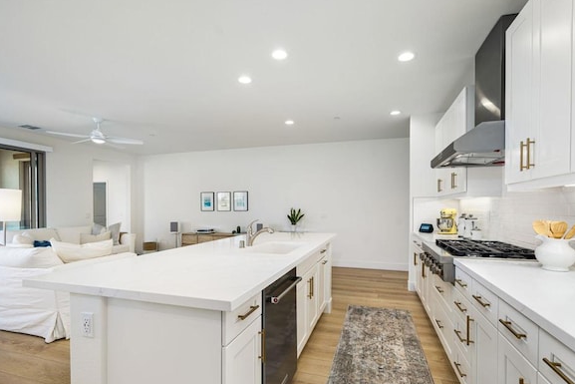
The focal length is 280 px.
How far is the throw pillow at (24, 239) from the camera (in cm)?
412.9
